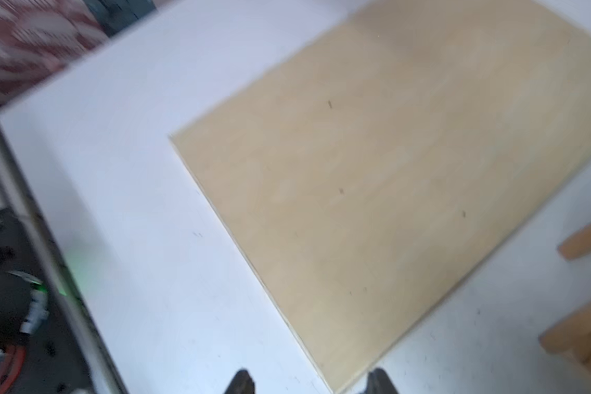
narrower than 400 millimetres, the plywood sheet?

yes

